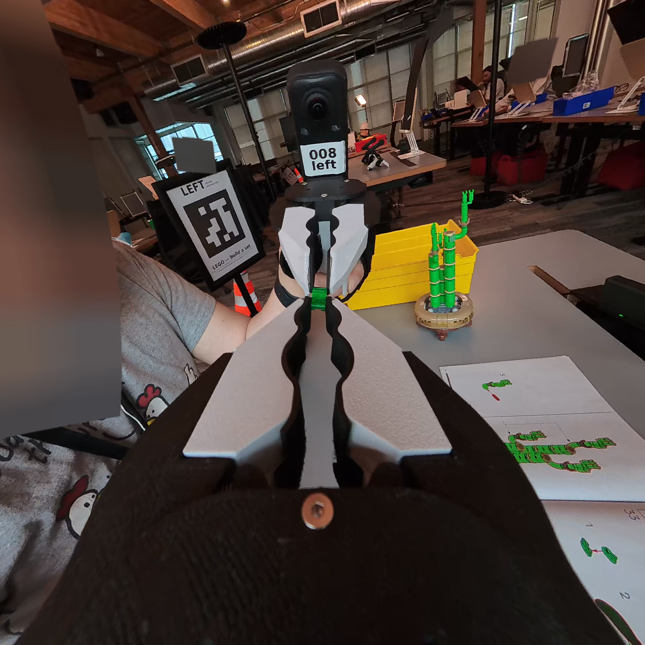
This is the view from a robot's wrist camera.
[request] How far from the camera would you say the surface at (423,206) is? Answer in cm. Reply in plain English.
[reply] The camera is 349.8 cm from the surface at (423,206).
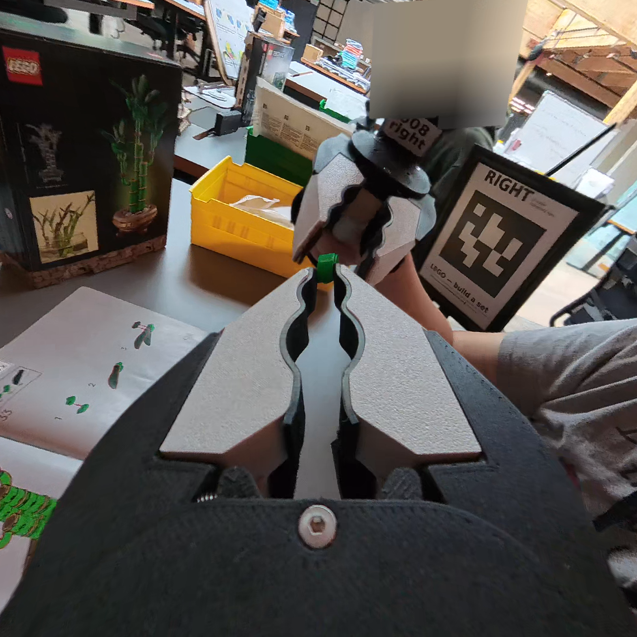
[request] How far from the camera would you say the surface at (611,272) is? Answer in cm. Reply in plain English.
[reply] The camera is 159.0 cm from the surface at (611,272).
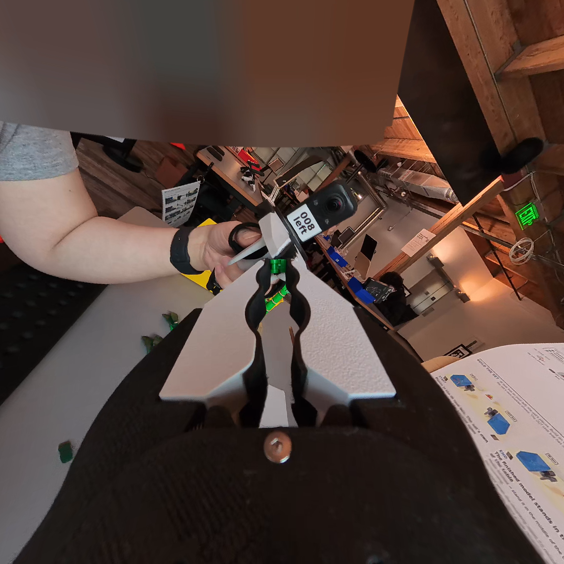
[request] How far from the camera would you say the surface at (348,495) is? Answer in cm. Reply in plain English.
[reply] The camera is 4.3 cm from the surface at (348,495).
